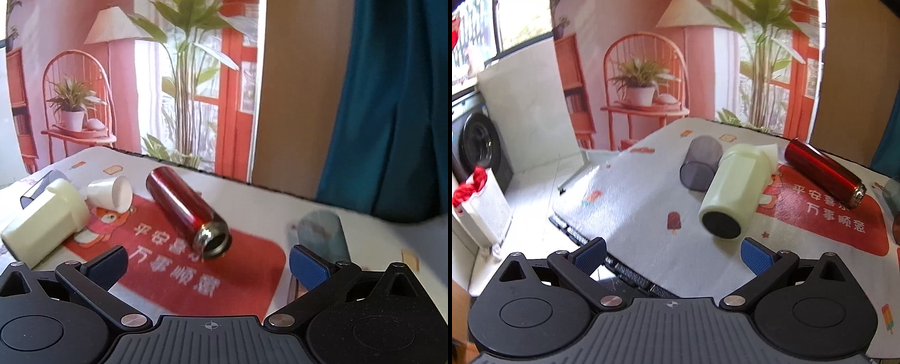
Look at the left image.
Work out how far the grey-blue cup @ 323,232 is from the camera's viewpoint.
31.2 cm

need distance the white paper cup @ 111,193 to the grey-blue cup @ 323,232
32.6 cm

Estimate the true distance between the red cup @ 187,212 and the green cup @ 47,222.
20.2 cm

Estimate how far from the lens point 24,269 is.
6.7 cm

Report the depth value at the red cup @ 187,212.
34.5 cm

